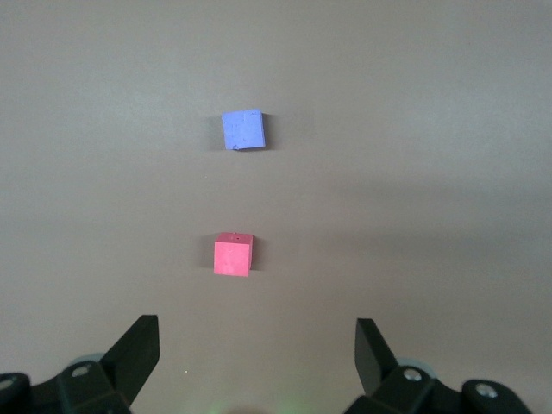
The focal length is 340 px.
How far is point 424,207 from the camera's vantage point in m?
0.61

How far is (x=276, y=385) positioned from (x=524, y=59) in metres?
0.76

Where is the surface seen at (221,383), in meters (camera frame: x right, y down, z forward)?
(-0.119, 0.359, 0.690)

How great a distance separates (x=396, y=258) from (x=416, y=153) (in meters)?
0.20

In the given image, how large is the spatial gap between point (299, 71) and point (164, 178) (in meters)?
0.31

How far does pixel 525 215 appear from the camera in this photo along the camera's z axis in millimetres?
611

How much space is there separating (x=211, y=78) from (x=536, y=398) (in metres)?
0.89

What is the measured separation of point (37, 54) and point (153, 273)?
17.05 inches

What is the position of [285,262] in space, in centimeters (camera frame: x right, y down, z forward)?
(1.2, 9.9, 63.6)

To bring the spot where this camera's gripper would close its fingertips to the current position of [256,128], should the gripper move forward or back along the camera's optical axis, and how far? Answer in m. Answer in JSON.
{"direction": "forward", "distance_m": 0.369}

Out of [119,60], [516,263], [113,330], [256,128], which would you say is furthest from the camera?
[113,330]

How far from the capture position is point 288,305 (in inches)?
25.71

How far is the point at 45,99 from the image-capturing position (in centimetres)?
58.5

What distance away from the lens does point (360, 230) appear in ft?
2.04

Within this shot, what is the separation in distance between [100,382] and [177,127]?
54.6 cm

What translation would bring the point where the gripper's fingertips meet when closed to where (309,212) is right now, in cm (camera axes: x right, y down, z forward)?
(6.6, -5.9, 45.2)

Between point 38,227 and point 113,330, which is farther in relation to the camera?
point 113,330

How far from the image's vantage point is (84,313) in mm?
664

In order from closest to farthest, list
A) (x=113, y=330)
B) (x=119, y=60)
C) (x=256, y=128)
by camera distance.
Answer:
1. (x=256, y=128)
2. (x=119, y=60)
3. (x=113, y=330)

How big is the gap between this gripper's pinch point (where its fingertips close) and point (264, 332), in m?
0.53

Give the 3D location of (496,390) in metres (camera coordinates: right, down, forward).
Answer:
(0.062, 0.051, 0.095)

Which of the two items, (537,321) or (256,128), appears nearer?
(256,128)

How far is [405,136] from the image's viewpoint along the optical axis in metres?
0.59

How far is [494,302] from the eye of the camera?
644 millimetres

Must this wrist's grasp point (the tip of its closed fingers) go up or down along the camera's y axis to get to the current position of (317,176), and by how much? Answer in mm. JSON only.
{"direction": "up", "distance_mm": 124}

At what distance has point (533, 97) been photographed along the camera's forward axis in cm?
57.1
